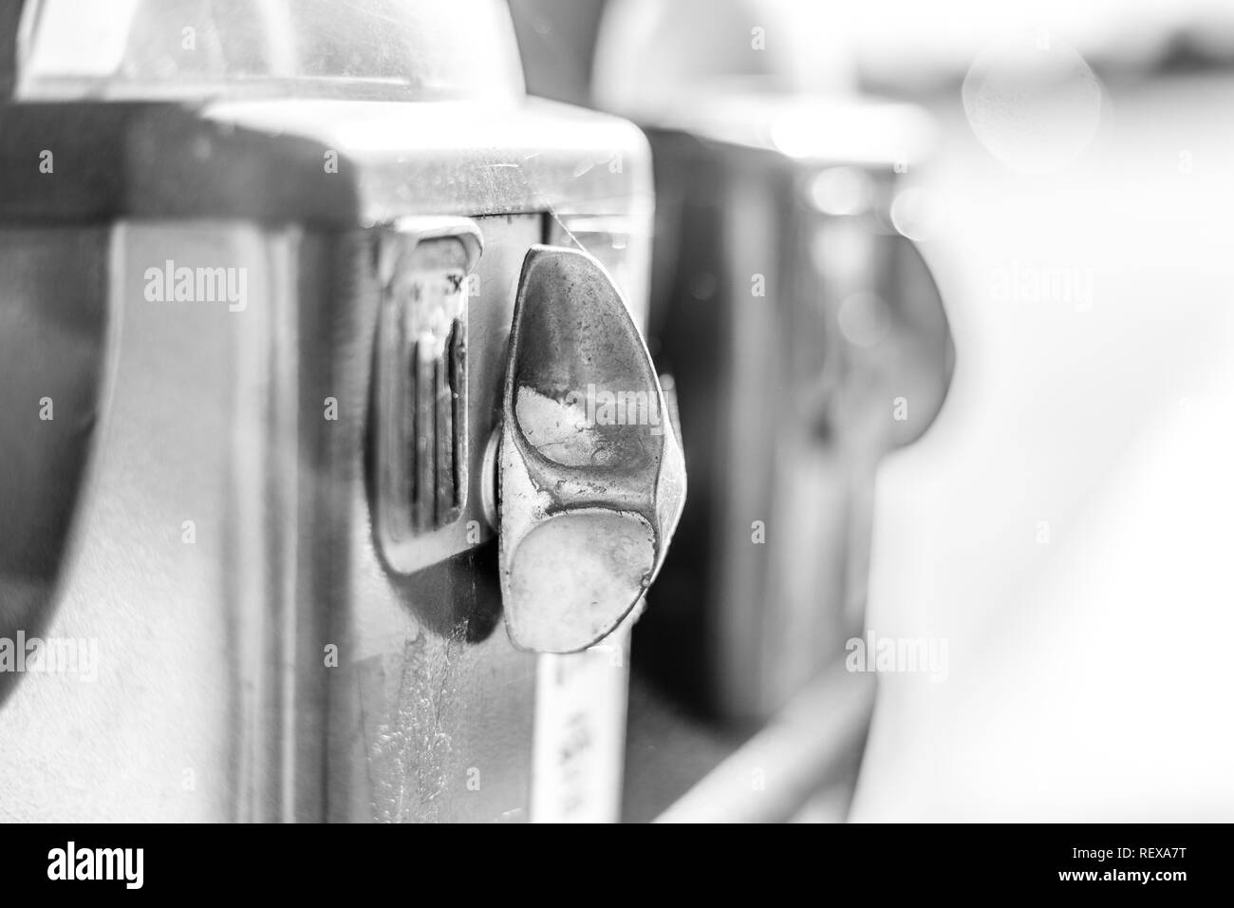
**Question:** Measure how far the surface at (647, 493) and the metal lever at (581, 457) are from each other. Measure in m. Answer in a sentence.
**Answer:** The estimated distance from the metal lever at (581, 457) to the surface at (647, 493) is 0.012 m.

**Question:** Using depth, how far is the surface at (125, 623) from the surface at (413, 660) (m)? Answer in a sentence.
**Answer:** The segment joining the surface at (125, 623) and the surface at (413, 660) has a length of 0.044 m.

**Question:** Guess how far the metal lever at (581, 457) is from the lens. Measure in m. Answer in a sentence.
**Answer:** The z-distance from the camera to the metal lever at (581, 457) is 0.331 m.

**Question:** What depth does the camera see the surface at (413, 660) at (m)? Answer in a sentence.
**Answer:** The range from the camera to the surface at (413, 660) is 0.326 m.

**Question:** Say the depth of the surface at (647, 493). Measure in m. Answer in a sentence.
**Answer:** The surface at (647, 493) is at a depth of 0.328 m.

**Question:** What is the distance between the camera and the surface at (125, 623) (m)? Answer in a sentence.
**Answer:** From the look of it, the surface at (125, 623) is 0.318 m from the camera.

